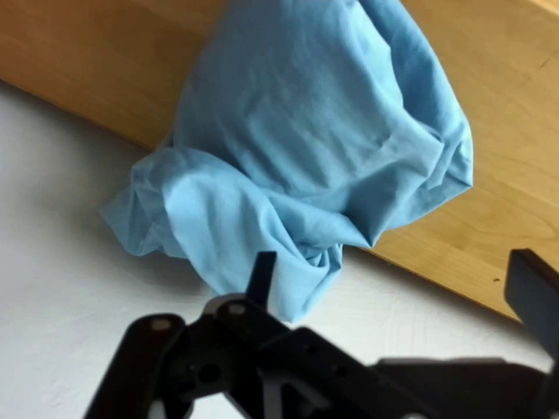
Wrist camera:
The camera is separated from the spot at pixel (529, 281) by 136 millimeters.
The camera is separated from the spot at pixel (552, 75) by 242 millimeters.
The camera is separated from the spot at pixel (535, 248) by 316 millimeters.
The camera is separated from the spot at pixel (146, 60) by 323 millimeters.
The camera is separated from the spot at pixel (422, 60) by 240 millimeters.
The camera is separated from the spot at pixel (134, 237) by 291 millimeters.
